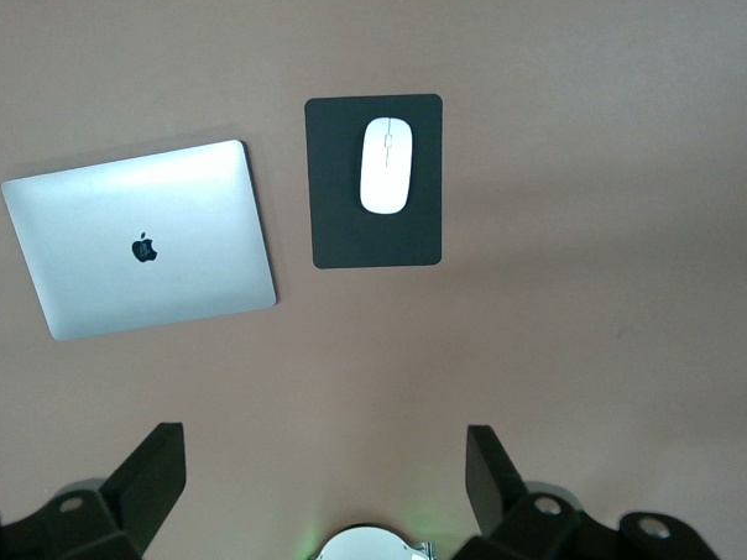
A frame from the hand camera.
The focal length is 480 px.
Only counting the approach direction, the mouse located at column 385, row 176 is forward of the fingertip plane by 41.8 cm.
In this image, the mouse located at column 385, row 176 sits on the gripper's right.
